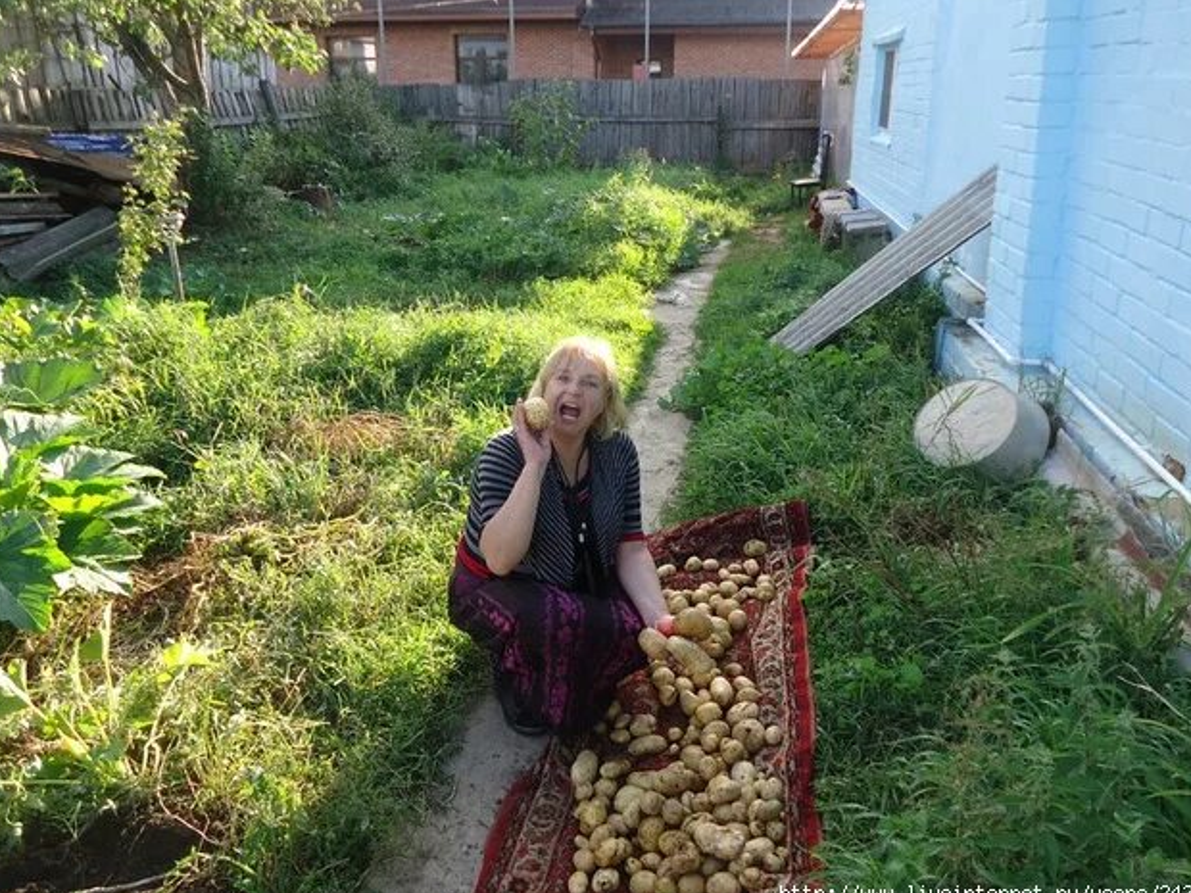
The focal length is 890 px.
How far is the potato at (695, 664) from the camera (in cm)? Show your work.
Edge pixels: (669, 637), (711, 680)
Physical size ~ 18.8 cm
Apparent size = sqrt((711 - 669)**2 + (680 - 637)**2) = 60 px
Distance = focal length * physical size / apparent size = 890 * 18.8 / 60 = 278.9 cm
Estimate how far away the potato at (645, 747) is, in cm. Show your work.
Edge pixels: (627, 747), (667, 743)
Physical size ~ 12.2 cm
Apparent size = sqrt((667 - 627)**2 + (747 - 743)**2) = 40 px
Distance = focal length * physical size / apparent size = 890 * 12.2 / 40 = 271.4 cm
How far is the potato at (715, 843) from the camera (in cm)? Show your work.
Edge pixels: (692, 837), (747, 837)
Physical size ~ 13.8 cm
Apparent size = 747 - 692 = 55 px
Distance = focal length * physical size / apparent size = 890 * 13.8 / 55 = 223.3 cm
